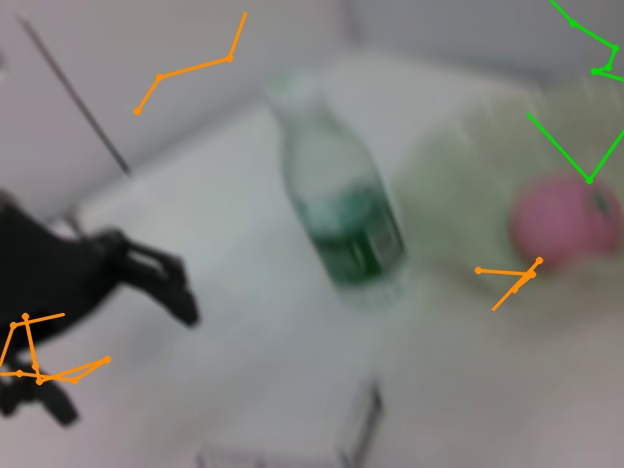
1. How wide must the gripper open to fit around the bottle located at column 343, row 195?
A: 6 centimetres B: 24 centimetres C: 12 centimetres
A
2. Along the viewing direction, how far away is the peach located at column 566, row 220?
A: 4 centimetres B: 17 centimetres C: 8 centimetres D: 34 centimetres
D
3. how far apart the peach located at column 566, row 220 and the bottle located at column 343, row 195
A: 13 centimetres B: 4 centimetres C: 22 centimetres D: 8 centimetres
A
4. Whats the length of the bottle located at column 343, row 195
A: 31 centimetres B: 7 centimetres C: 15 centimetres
C
